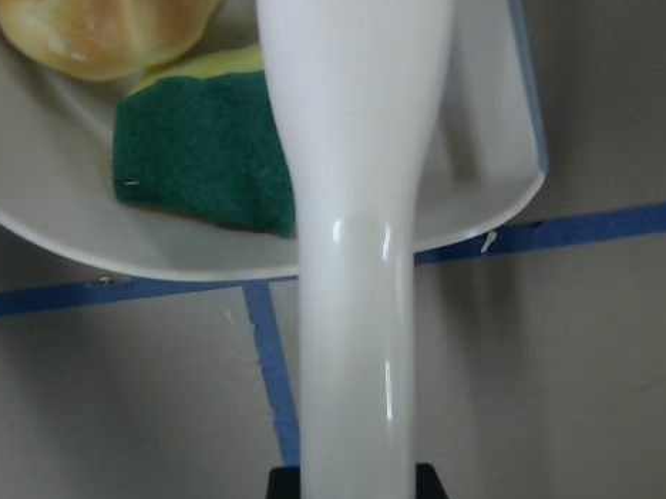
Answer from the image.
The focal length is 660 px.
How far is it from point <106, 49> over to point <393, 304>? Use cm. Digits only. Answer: 12.2
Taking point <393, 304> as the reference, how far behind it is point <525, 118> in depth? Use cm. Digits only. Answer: 7.6
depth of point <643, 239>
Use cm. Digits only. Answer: 21.7
